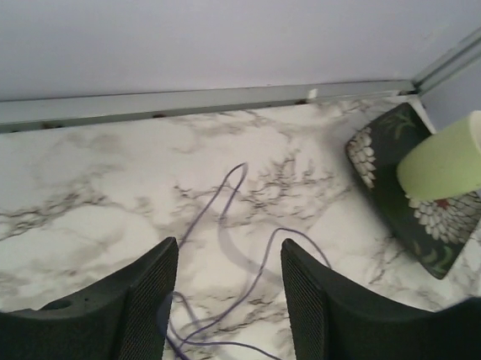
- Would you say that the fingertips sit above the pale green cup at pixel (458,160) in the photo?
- no
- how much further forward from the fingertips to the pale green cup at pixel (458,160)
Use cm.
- 17.8 cm
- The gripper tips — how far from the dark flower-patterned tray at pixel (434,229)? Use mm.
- 384 mm
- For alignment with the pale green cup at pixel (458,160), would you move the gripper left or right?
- right
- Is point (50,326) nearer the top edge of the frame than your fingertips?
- no
